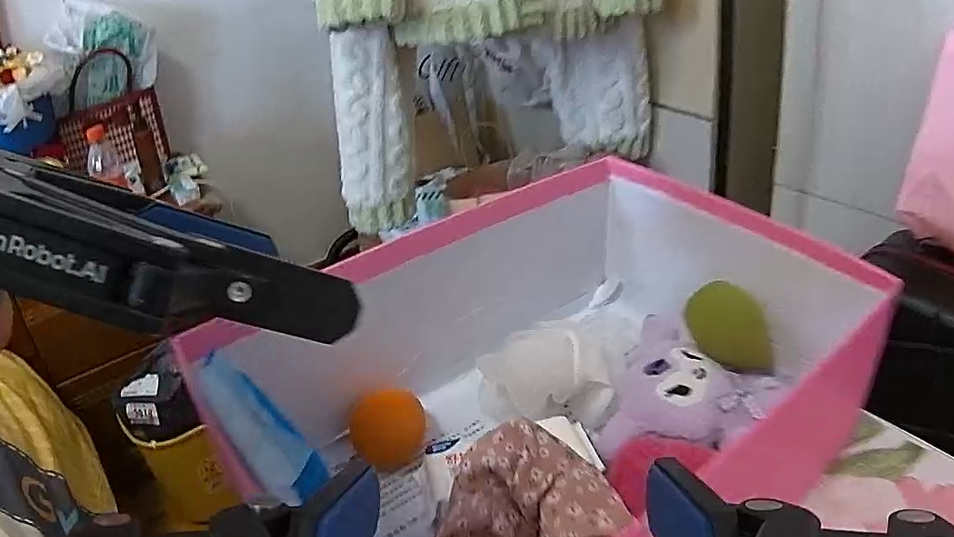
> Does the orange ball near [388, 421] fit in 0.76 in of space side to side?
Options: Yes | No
No
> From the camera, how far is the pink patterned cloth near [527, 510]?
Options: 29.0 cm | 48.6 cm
29.0 cm
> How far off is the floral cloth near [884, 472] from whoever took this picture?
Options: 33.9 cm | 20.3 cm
33.9 cm
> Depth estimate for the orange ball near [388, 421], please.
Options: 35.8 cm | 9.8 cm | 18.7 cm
35.8 cm
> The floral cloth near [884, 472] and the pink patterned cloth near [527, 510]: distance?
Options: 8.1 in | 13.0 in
8.1 in
